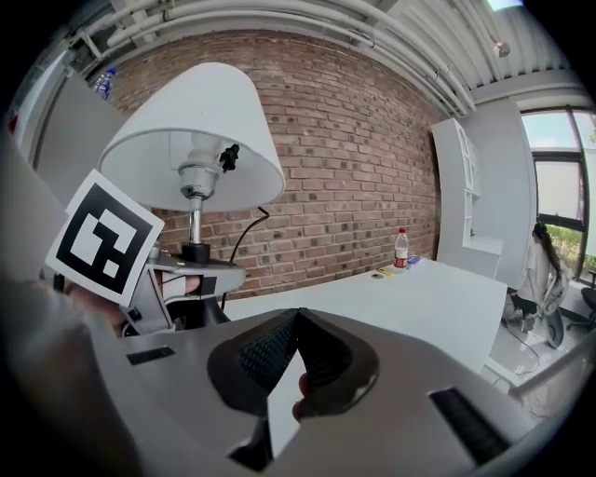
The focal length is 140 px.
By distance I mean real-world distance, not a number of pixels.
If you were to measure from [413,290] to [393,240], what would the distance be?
1.742 ft

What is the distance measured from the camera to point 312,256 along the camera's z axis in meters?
0.74

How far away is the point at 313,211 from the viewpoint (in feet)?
2.31

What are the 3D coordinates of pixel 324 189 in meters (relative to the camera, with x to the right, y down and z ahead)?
(0.133, -0.258, 0.702)

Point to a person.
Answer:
(540,271)

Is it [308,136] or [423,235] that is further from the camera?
[423,235]

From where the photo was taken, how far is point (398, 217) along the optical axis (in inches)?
34.88

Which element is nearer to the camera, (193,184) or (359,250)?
(193,184)

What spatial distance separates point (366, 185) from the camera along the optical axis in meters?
0.77

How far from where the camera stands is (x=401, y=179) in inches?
33.51

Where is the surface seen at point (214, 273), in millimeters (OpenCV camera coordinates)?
(-88, 36, 131)

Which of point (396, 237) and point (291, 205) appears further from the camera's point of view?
point (396, 237)

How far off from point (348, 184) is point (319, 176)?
0.18 metres

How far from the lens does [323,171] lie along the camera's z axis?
68.5 centimetres

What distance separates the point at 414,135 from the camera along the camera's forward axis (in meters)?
0.84

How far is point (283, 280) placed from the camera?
719 millimetres

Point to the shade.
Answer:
[196, 129]

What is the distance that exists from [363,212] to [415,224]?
1.976ft

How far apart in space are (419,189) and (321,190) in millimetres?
931
